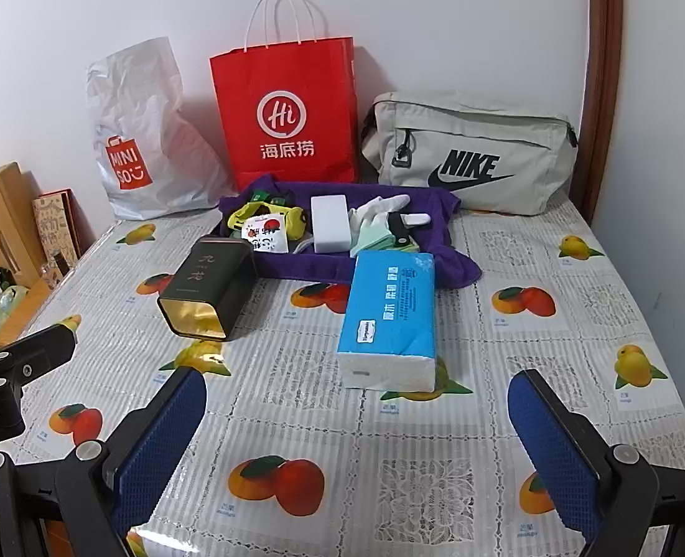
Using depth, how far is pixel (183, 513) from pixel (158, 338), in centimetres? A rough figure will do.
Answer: 23
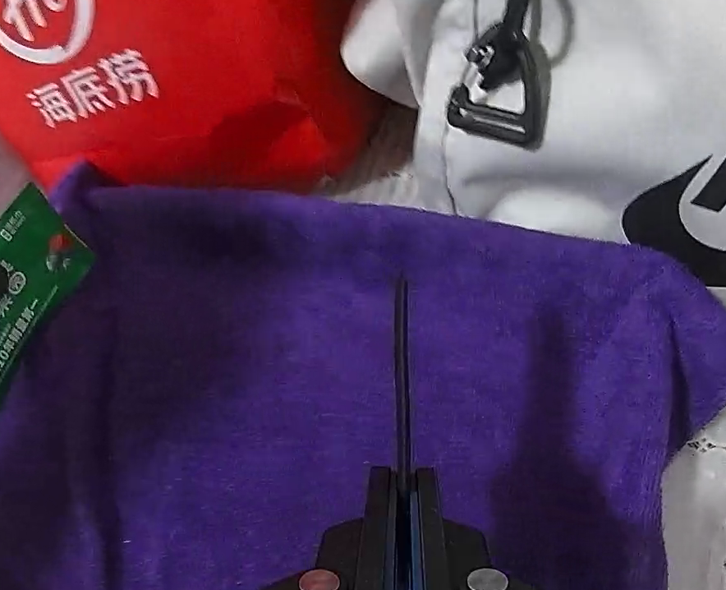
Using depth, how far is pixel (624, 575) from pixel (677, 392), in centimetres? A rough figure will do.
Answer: 6
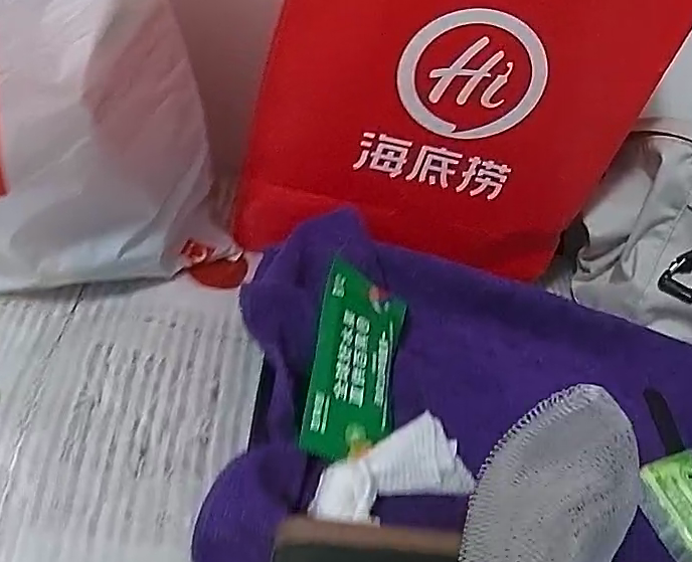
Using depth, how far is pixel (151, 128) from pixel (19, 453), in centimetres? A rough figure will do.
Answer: 17
